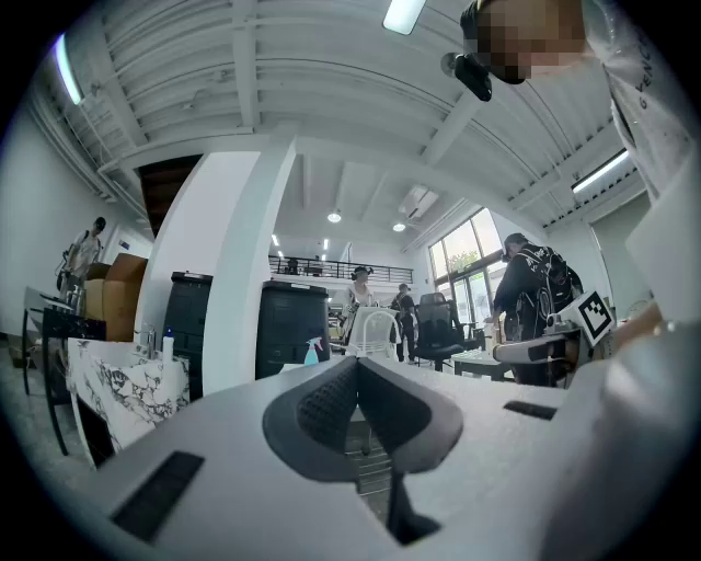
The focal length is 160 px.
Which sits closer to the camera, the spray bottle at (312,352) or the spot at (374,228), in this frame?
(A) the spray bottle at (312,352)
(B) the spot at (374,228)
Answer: (A) the spray bottle at (312,352)
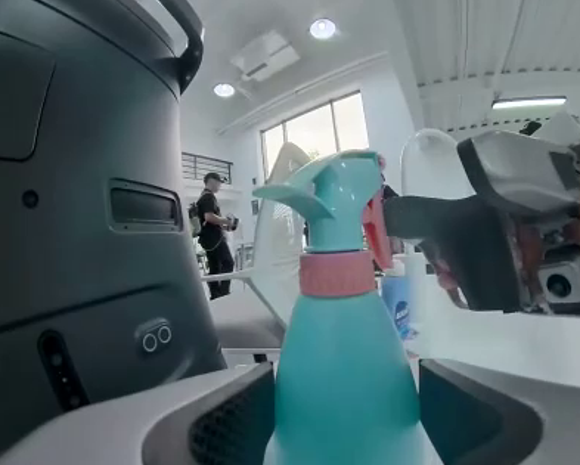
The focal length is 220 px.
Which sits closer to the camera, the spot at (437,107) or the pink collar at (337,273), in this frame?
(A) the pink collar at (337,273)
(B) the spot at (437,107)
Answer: (A) the pink collar at (337,273)
